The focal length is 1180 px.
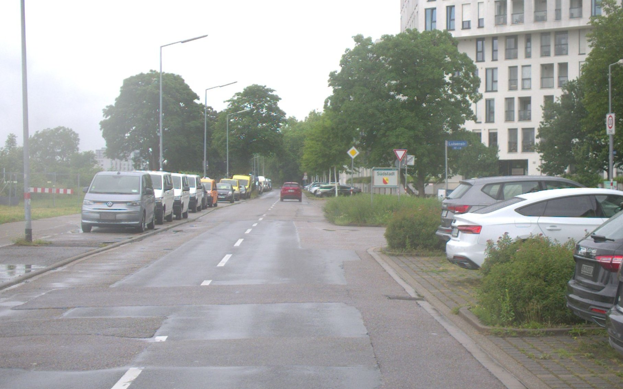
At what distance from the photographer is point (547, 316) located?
479 inches

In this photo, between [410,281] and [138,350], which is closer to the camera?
[138,350]

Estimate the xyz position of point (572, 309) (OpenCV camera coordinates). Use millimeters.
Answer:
(2669, 1167, 12065)

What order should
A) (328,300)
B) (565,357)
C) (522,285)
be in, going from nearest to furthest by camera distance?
(565,357), (522,285), (328,300)

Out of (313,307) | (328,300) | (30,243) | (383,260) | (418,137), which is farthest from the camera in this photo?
(418,137)

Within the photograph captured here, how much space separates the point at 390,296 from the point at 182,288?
2.94 meters

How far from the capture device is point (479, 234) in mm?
17192

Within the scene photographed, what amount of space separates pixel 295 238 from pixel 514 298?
16643 mm

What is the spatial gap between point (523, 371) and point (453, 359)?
2.78 feet

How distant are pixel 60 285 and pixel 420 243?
9661 millimetres

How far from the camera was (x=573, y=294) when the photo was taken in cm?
1205

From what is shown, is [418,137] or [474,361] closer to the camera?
[474,361]

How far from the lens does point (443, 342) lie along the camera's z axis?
1157cm

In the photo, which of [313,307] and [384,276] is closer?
[313,307]

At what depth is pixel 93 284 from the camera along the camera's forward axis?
673 inches

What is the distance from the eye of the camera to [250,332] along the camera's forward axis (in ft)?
39.5

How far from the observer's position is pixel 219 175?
74.4 metres

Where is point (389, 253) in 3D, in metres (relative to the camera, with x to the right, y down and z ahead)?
(1.64, 1.23, 24.64)

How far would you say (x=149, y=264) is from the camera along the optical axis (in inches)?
827

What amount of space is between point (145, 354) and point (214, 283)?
253 inches

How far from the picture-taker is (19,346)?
1082cm

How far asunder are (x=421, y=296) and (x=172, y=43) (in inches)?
1750

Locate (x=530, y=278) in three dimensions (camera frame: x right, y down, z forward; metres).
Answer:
(2.29, 0.87, 12.30)
